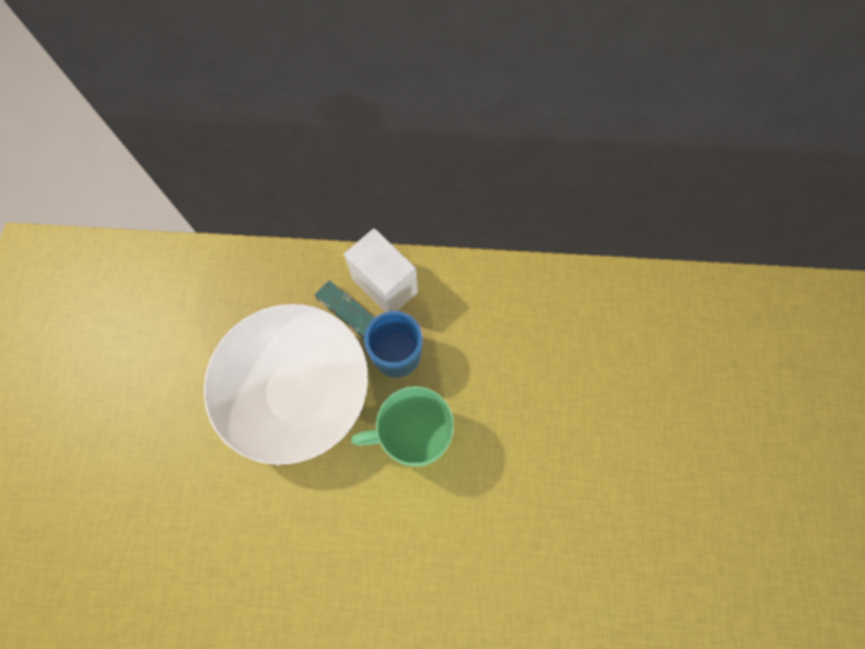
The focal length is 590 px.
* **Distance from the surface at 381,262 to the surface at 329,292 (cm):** 9.9
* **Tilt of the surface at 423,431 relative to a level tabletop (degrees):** 0
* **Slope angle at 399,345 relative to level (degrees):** 0
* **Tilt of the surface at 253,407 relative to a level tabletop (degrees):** 31
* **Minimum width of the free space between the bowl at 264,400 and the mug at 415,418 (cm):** 0.8
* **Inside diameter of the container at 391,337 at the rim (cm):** 6.2
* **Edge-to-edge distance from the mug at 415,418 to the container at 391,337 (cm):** 2.9
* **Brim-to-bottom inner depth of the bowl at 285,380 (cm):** 5.9
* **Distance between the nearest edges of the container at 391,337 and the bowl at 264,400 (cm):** 0.6
